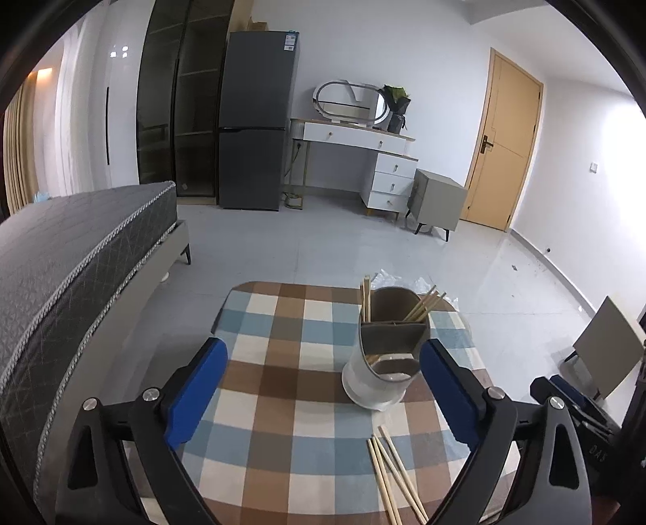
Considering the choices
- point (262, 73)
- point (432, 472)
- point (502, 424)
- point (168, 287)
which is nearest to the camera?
point (502, 424)

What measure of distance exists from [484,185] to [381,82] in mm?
1592

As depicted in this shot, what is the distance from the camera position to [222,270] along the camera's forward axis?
3.922ft

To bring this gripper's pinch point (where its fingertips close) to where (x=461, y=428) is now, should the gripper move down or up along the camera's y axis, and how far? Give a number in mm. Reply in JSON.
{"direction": "down", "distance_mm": 19}

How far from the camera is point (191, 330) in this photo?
0.860 meters

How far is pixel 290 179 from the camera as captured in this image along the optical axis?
2.144m

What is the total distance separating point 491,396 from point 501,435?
0.062 ft

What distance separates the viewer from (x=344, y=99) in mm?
1755

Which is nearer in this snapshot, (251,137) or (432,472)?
(432,472)

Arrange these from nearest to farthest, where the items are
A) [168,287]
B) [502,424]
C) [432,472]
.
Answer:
[502,424] → [432,472] → [168,287]

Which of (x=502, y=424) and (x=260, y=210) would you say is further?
(x=260, y=210)

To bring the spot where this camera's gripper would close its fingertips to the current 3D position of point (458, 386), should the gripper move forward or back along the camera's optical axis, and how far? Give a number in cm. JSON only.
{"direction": "back", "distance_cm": 5.6}

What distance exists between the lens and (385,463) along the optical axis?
290 mm

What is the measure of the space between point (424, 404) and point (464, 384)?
38.6 centimetres

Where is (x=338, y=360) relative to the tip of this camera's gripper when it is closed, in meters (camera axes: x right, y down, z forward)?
(0.031, 0.125, 0.319)

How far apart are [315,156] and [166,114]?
1.404 meters

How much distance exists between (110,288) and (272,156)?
1.400 m

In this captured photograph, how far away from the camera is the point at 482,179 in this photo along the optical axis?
2223mm

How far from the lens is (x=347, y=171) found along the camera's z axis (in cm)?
222.2

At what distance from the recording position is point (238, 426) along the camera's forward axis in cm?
31.5

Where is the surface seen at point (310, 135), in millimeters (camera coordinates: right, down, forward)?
(-86, -988, 1566)

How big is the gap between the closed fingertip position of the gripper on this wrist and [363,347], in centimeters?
20.5

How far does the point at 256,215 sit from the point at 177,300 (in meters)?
0.975

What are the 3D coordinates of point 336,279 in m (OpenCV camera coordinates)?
(0.074, 0.020, 1.267)

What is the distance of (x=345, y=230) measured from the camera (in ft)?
5.736

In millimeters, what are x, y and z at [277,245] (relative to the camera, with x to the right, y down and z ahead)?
(-268, -181, 1469)
